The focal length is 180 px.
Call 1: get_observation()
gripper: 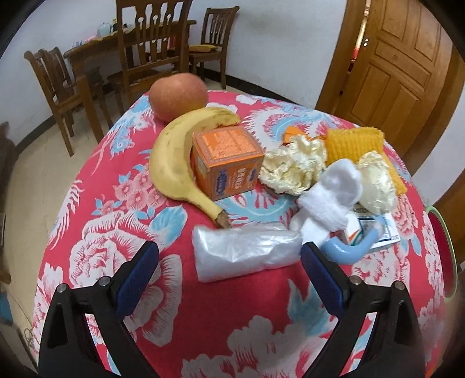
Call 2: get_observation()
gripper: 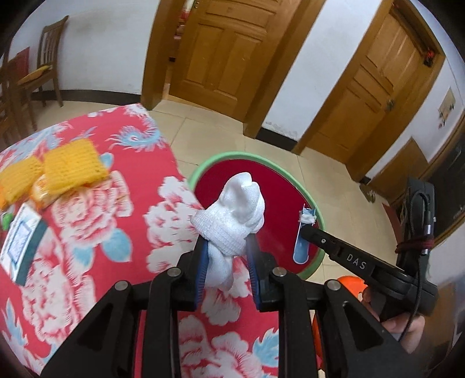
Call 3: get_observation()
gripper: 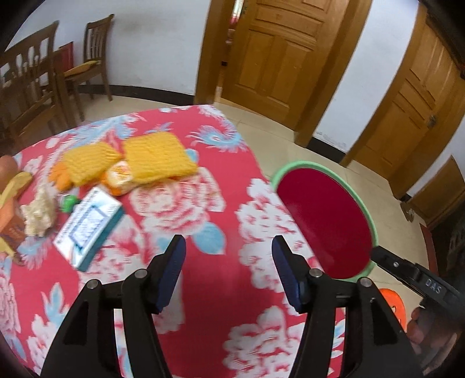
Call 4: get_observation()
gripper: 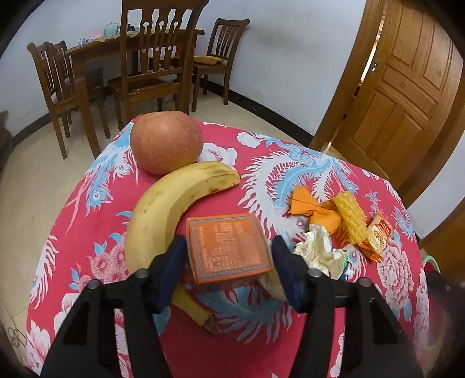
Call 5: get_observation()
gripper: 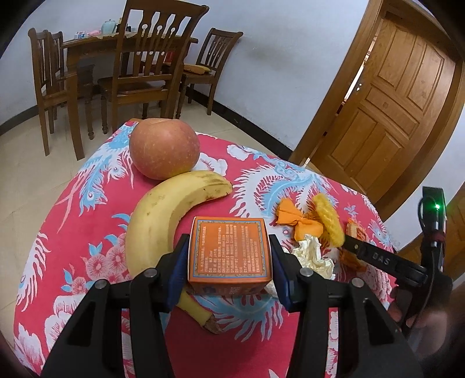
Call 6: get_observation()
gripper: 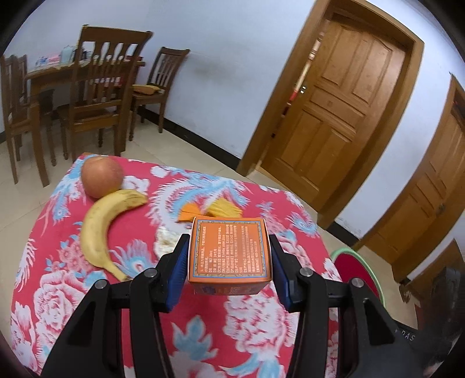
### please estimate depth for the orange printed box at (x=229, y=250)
~99 millimetres

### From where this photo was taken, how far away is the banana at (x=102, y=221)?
~186 millimetres

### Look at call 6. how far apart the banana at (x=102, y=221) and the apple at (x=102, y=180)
~64 millimetres

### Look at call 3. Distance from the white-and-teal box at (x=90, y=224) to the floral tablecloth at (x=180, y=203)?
~109 millimetres

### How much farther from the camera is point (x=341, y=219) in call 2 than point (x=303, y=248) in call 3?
971 millimetres

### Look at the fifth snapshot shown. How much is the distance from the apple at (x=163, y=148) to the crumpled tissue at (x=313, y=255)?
~165 millimetres

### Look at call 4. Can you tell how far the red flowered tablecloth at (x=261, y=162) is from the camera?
~236 millimetres

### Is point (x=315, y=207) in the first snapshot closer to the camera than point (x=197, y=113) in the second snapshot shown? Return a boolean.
true

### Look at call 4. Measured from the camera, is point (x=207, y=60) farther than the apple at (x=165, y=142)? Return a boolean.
true

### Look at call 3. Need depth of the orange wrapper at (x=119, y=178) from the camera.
~183 millimetres

